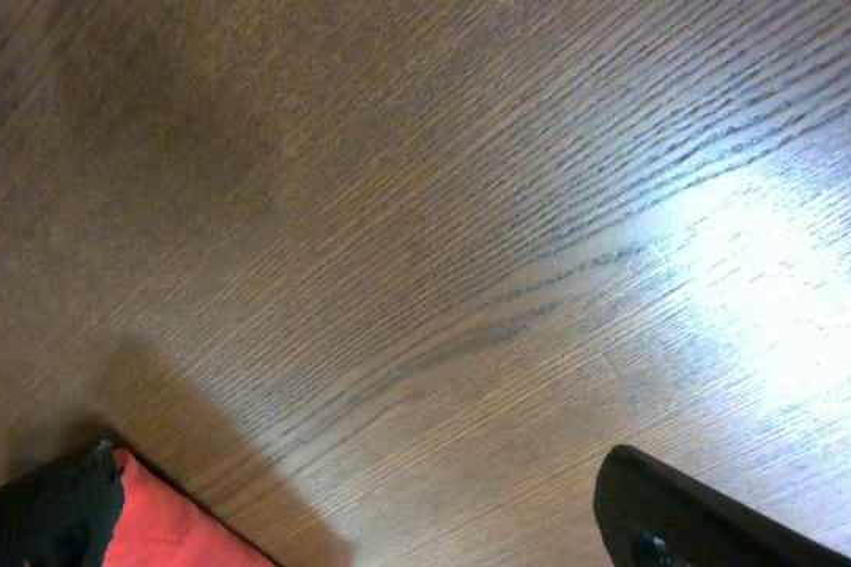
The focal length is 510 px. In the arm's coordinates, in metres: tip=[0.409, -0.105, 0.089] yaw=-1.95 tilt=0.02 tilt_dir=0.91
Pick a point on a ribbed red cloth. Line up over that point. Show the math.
Ribbed red cloth: at (167, 536)
Where the gripper would land: (365, 268)
Error right in the image: about -0.087 m
Error up in the image: about -0.128 m
Image right, in the arm's axes = (cos(yaw), sin(yaw)) = (cos(-1.95), sin(-1.95)) = (-0.370, -0.929)
Image up, in the arm's axes = (-sin(yaw), cos(yaw)) = (0.929, -0.370)
Move = error right * image right + error up * image up = -0.087 * (-0.370, -0.929) + (-0.128) * (0.929, -0.370) = (-0.087, 0.128) m
Goal = tip + move = (0.409, -0.105) + (-0.087, 0.128) = (0.322, 0.023) m
Length of the move = sqrt((-0.087)^2 + 0.128^2) = 0.155 m
Lined up already (within 0.02 m)? 0.155 >= 0.02, so no
